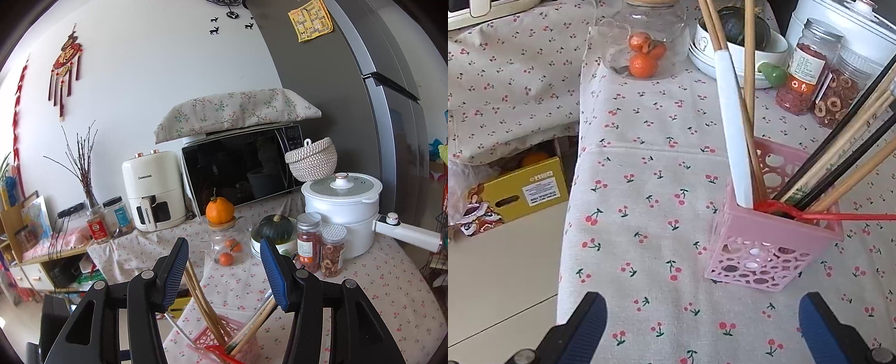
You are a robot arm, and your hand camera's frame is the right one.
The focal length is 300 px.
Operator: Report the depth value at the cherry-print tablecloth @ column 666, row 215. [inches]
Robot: The depth is 10.7 in.
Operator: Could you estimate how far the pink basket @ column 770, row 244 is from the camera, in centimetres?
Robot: Maybe 18.3 cm.
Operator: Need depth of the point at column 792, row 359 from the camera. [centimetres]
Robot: Maybe 19.1 cm.
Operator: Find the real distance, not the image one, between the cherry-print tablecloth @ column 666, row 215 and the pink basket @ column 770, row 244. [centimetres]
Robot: ~11.4 cm
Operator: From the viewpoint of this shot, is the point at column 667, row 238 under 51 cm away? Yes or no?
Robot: yes
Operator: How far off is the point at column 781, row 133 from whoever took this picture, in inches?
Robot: 14.9 in.
